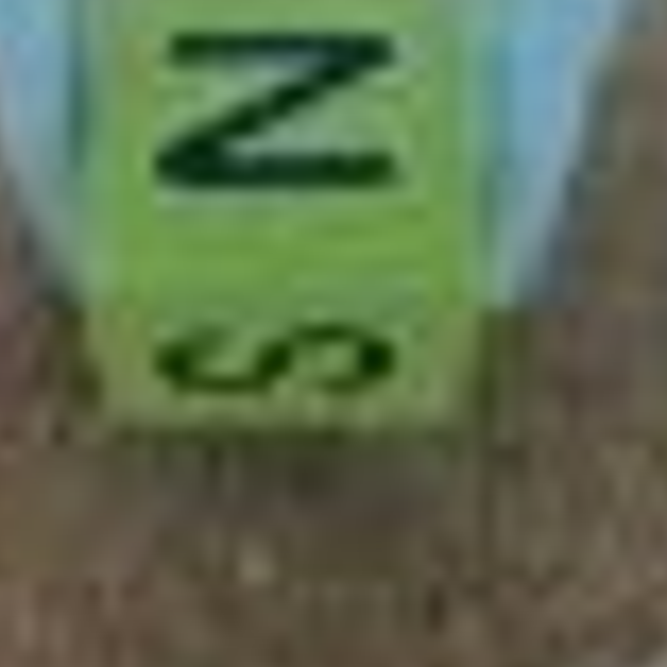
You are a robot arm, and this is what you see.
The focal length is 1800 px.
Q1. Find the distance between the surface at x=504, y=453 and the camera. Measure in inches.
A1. 7.5

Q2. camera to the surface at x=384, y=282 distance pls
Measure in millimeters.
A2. 168

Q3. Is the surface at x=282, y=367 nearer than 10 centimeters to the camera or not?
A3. No

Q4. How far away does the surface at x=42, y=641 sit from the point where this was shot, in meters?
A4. 0.180

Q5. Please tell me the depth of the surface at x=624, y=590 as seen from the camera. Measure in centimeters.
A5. 18.4

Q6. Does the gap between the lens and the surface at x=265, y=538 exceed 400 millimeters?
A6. No

